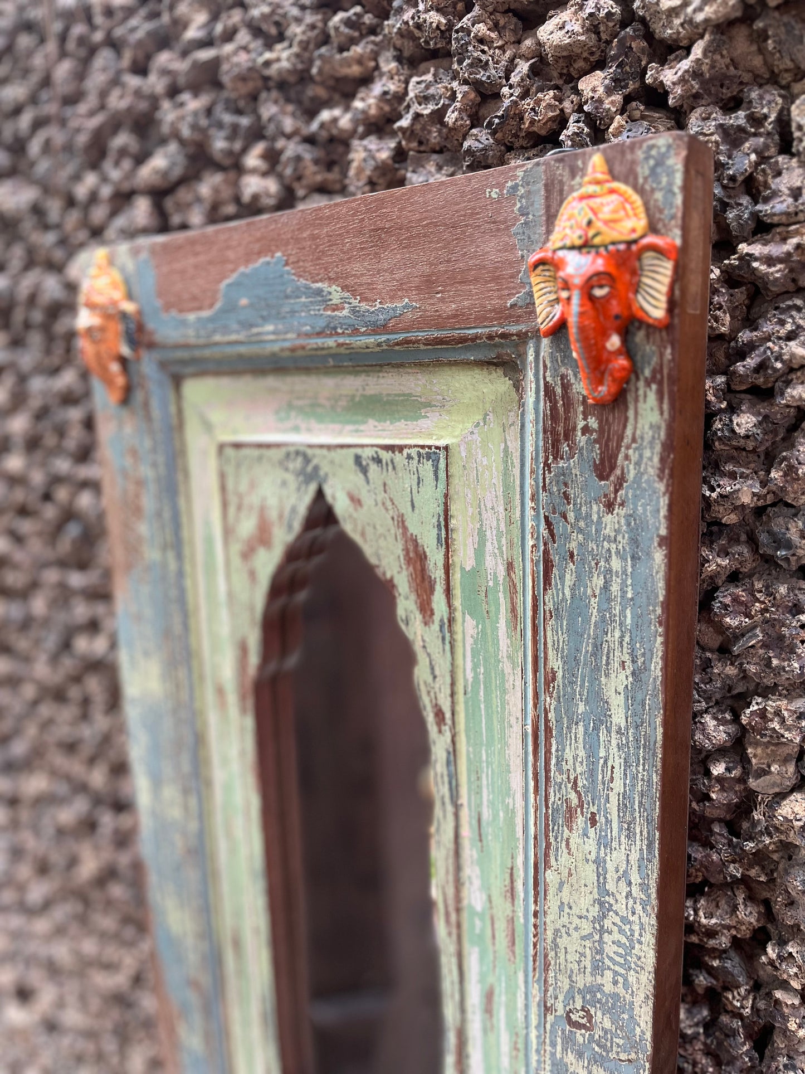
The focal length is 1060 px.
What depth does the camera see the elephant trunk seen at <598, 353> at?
40.0 centimeters.
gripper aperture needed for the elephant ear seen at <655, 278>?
1.3 centimeters.
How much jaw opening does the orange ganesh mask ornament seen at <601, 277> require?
5.3 centimeters.
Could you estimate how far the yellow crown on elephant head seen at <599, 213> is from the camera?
39.2 centimeters.
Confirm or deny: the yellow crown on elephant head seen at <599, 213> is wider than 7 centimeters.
No.
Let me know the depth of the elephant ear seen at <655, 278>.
39.1 centimeters.
